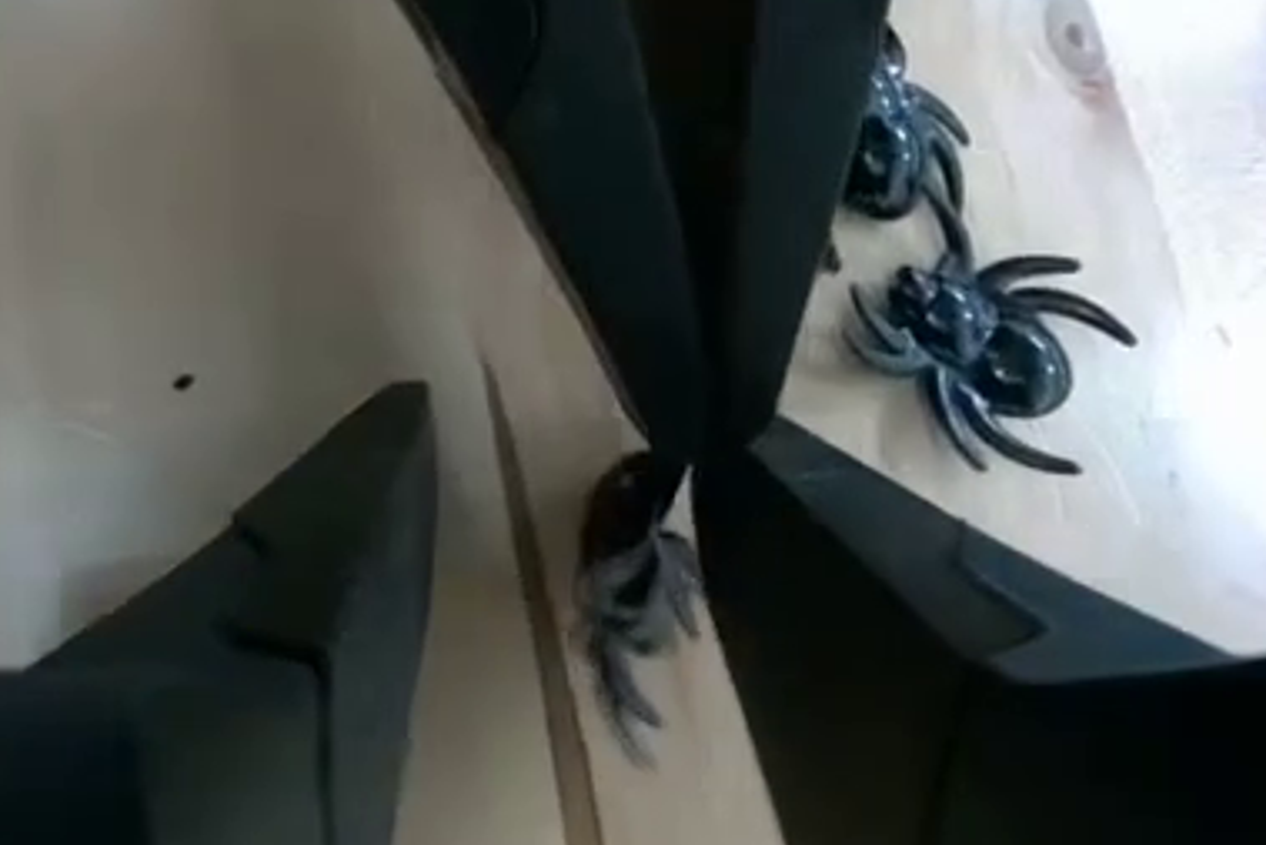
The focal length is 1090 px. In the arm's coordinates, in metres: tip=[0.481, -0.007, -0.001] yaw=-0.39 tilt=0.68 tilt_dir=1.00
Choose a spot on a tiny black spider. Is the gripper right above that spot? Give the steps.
Tiny black spider: pixel (629, 579)
Where the gripper would land: (587, 449)
Gap right in the picture ~ 0.004 m
Gap up in the picture ~ -0.012 m
Picture right, in the arm's axes = (cos(yaw), sin(yaw)) = (cos(-0.39), sin(-0.39)) = (0.925, -0.380)
Picture up, in the arm's axes = (-sin(yaw), cos(yaw)) = (0.380, 0.925)
Move = gap right * picture right + gap up * picture up = 0.004 * (0.925, -0.380) + (-0.012) * (0.380, 0.925) = (-0.001, -0.013) m
New position = tip + move = (0.481, -0.007) + (-0.001, -0.013) = (0.480, -0.020) m
Distance to move = sqrt((-0.001)**2 + (-0.013)**2) = 0.013 m
Lined up (within 0.02 m)? 0.013 < 0.02, so yes
